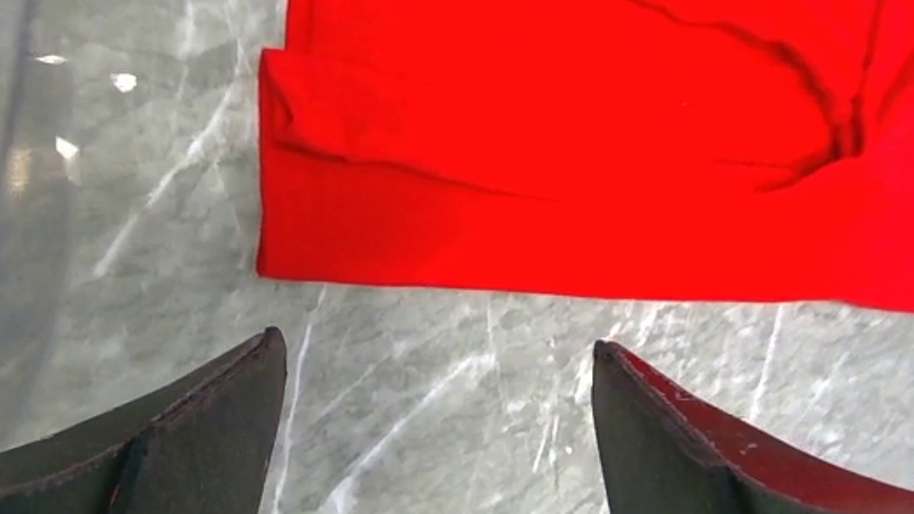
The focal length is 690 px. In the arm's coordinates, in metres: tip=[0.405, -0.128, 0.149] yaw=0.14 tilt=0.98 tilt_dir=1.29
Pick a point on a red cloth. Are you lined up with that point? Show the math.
Red cloth: pixel (574, 70)
Spot straight below the gripper: (269, 309)
Offset right in the picture ≈ 0.141 m
Offset up in the picture ≈ 0.110 m
Picture right, in the arm's axes = (cos(yaw), sin(yaw)) = (cos(0.14), sin(0.14)) = (0.990, 0.140)
Picture up, in the arm's axes = (-sin(yaw), cos(yaw)) = (-0.140, 0.990)
Move = offset right * picture right + offset up * picture up = 0.141 * (0.990, 0.140) + 0.110 * (-0.140, 0.990) = (0.124, 0.129) m
Goal = tip + move = (0.405, -0.128) + (0.124, 0.129) = (0.529, 0.001) m
Length of the move = sqrt(0.124^2 + 0.129^2) = 0.179 m
Lined up (within 0.02 m)? 0.179 >= 0.02, so no
